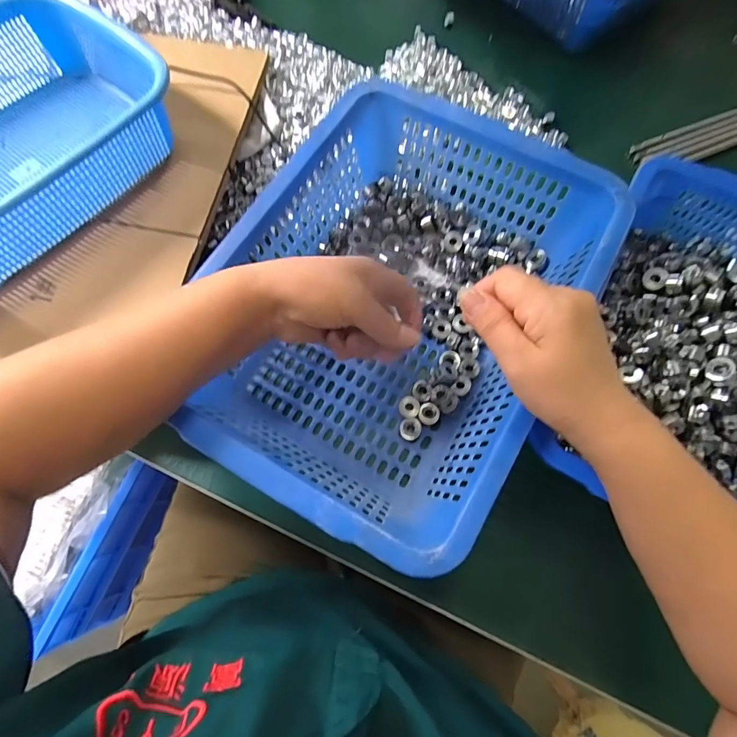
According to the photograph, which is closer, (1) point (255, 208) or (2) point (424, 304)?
(1) point (255, 208)

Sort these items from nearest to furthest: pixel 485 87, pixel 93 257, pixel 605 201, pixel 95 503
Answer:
pixel 605 201 → pixel 93 257 → pixel 485 87 → pixel 95 503

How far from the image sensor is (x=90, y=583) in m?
0.722

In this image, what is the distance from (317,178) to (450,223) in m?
0.146

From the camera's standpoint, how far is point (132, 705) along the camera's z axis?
0.602ft

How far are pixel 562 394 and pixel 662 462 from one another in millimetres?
69

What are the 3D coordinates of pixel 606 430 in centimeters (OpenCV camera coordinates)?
(13.7, 3.5, 24.1)

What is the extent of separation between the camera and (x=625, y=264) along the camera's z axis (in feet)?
1.313

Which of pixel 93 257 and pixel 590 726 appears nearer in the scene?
pixel 93 257

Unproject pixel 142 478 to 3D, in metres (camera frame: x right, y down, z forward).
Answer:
(-0.402, 0.196, 0.745)

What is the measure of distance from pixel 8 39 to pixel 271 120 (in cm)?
24.6

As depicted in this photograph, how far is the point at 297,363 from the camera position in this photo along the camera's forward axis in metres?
0.418

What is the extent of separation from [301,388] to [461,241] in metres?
0.223

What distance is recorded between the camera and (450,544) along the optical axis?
0.262 meters

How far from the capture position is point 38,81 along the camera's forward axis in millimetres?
431

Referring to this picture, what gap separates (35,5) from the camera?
38.7cm

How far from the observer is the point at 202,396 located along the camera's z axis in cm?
38.0

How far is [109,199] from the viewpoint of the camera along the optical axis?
0.390 metres

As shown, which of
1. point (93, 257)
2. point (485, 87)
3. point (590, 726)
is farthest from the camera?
point (590, 726)

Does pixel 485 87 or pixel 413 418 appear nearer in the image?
pixel 413 418

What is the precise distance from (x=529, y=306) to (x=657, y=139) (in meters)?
0.430

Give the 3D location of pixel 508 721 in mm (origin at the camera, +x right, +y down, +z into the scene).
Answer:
(93, 233, 277)

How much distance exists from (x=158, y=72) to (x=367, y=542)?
414 mm
